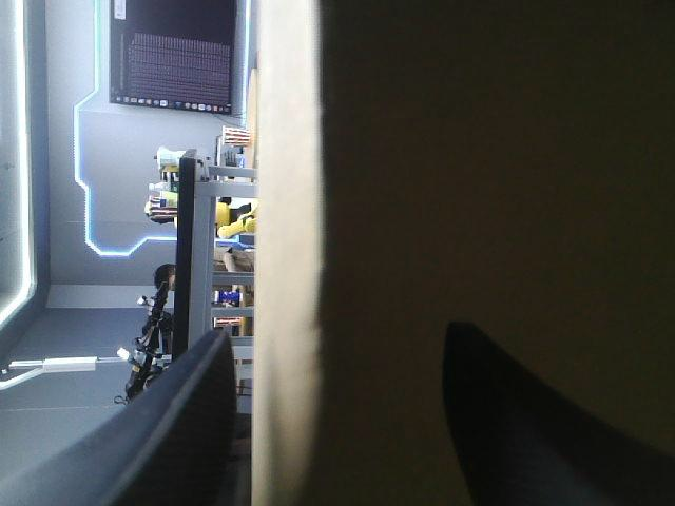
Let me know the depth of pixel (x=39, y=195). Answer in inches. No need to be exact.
212 in
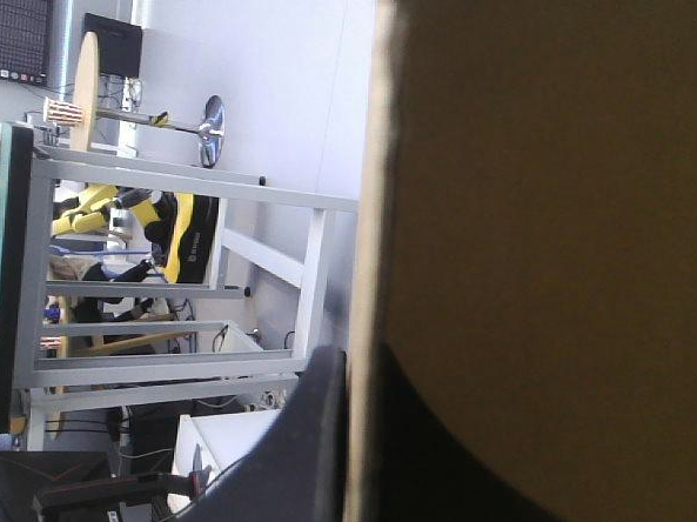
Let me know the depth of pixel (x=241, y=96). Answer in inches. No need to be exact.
117 in
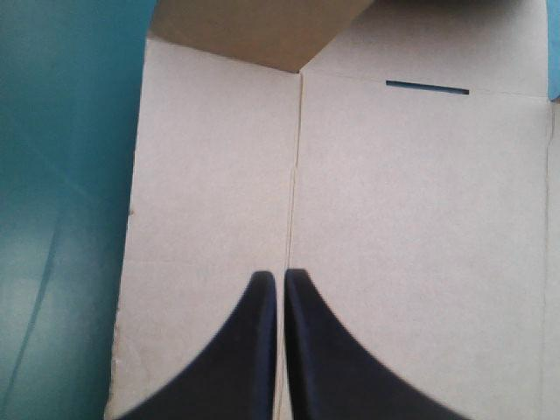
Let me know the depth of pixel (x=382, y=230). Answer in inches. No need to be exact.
11 in
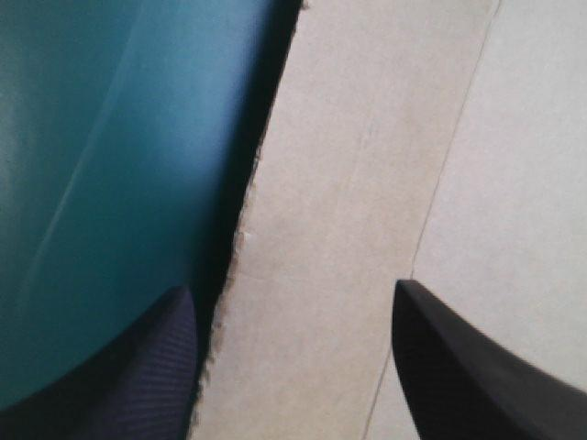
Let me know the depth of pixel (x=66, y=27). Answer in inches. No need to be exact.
6 in
